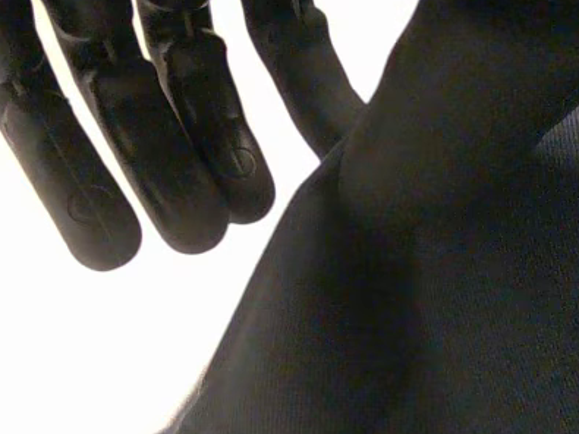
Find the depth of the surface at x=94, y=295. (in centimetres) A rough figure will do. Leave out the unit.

58

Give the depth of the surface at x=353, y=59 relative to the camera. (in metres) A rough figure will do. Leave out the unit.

0.71

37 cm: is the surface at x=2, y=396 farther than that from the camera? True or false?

True

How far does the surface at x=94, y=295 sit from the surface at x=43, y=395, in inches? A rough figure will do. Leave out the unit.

5

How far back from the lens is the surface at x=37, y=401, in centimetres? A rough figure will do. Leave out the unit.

50

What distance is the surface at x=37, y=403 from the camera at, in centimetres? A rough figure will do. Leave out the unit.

49

